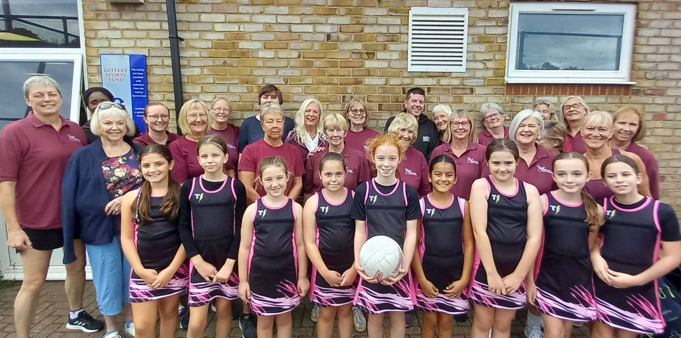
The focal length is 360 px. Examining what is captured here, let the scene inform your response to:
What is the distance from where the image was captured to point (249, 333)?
10.5ft

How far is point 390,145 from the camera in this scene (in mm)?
2609

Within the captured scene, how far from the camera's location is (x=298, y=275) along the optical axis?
2.69 meters

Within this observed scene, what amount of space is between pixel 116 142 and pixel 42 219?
2.93 feet

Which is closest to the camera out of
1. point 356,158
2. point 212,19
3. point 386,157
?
point 386,157

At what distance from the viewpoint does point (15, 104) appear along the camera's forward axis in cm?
436

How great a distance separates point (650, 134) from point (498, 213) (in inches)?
128

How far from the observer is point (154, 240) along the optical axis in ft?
8.69

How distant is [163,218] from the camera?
2.66 meters

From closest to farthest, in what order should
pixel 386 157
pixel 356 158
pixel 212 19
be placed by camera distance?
pixel 386 157 < pixel 356 158 < pixel 212 19

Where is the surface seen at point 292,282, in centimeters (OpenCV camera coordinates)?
(-35, 82, 266)

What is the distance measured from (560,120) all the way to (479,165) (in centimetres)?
126

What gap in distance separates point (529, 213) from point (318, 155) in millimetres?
1747

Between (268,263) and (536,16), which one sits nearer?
(268,263)

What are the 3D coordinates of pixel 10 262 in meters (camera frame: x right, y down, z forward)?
(-4.08, 1.15, 4.51)

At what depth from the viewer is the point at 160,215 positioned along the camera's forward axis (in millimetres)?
2646

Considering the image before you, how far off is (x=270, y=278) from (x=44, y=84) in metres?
2.36

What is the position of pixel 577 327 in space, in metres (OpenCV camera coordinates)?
(2.26, 1.51, 3.47)

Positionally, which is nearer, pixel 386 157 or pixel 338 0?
pixel 386 157

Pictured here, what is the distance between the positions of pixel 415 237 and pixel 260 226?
110 centimetres

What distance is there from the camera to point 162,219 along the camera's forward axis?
2.65 m

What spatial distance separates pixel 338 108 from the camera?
4309 mm
